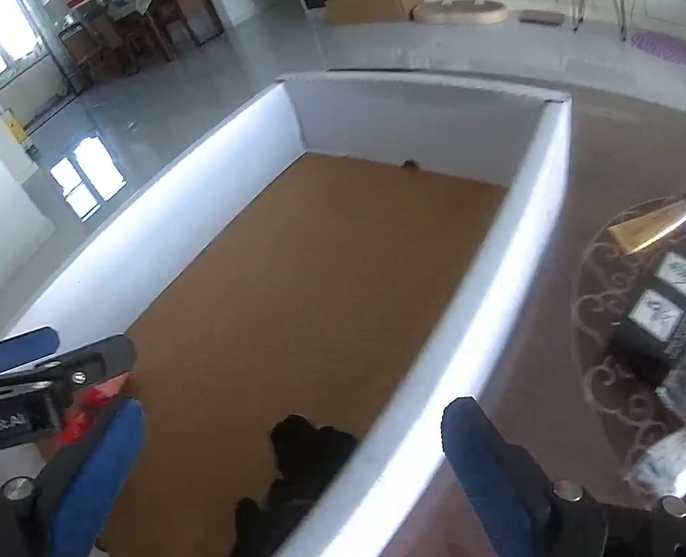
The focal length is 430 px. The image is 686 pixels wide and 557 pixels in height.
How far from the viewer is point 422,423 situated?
0.150 meters

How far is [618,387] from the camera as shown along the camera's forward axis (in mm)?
205

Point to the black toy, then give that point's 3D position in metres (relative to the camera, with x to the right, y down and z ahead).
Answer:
(289, 489), at (-0.027, 0.117, 0.215)

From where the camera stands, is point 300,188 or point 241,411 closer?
point 241,411

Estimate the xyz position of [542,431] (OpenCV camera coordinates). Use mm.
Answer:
(111, 81, 203)

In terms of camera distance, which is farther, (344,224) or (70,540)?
(344,224)

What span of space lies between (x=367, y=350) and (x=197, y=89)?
9.240 feet

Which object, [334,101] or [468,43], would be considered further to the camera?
[468,43]

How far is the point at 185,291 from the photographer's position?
356 mm

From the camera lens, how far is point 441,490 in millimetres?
197

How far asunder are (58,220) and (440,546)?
236.5 centimetres

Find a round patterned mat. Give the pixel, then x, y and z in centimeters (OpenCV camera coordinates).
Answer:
(607, 309), at (17.4, 1.9, 23.9)

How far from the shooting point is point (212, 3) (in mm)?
3424

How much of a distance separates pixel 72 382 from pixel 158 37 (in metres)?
4.222

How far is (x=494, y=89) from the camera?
0.287 m

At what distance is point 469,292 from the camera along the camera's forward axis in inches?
6.70

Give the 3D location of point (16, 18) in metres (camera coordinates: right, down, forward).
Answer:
(-3.569, -3.051, 3.061)

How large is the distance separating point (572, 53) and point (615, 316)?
203.3 cm

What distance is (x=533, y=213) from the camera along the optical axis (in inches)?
8.45
